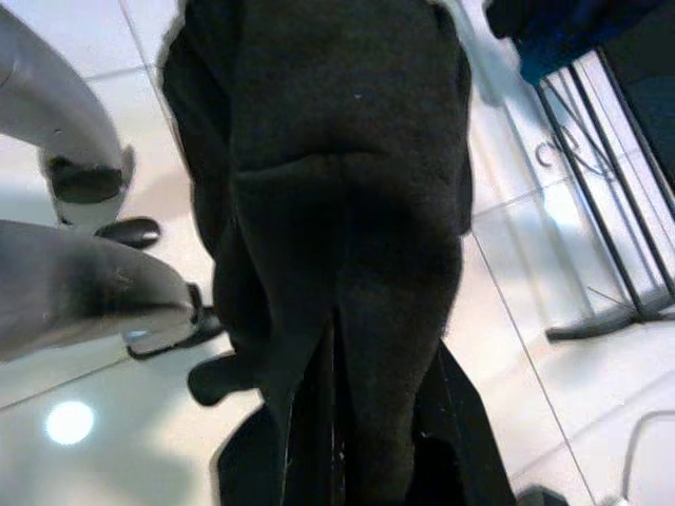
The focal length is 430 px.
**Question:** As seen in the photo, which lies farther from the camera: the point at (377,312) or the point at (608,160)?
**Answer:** the point at (608,160)

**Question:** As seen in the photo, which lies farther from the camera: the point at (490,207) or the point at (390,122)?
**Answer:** the point at (490,207)

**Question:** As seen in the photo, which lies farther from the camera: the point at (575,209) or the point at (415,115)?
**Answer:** the point at (575,209)

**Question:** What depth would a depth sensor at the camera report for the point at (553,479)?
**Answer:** approx. 0.82 m

